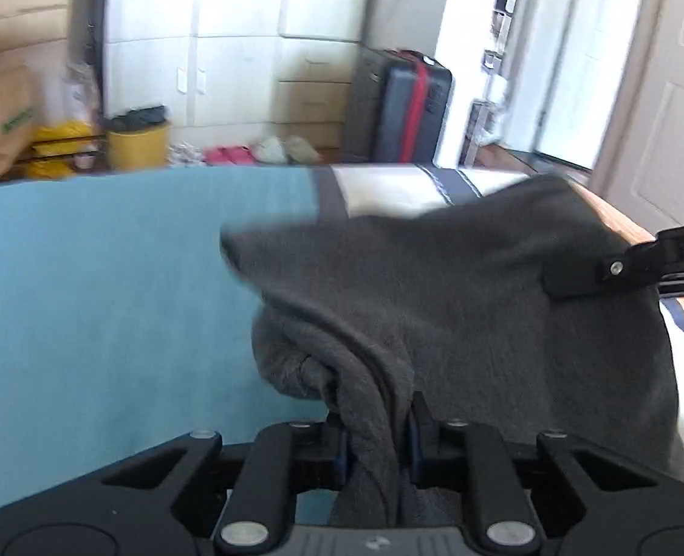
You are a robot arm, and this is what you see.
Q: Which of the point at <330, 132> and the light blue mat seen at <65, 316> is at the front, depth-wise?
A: The light blue mat seen at <65, 316> is closest.
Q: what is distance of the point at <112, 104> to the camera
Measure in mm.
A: Looks like 1465 mm.
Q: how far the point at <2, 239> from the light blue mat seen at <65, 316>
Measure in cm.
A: About 18.5 cm apart.
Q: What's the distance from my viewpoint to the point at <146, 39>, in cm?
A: About 139.4 cm from the camera.
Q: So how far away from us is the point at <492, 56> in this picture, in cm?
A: Looks like 145.1 cm.
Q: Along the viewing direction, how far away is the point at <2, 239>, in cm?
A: About 37.6 cm.
